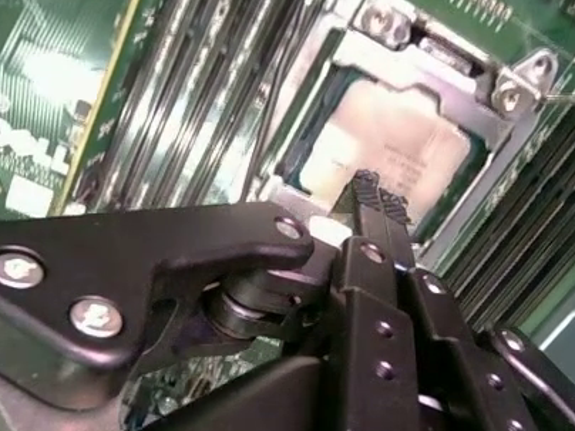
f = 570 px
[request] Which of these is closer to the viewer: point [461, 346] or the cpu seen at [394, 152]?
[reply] point [461, 346]
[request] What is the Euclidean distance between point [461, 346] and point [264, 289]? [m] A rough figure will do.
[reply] 0.04
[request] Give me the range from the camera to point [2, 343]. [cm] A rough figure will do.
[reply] 7
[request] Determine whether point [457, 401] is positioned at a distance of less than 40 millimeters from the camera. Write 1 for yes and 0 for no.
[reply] 0
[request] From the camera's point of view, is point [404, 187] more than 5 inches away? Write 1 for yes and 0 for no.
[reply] 1
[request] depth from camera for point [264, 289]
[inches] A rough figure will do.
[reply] 4
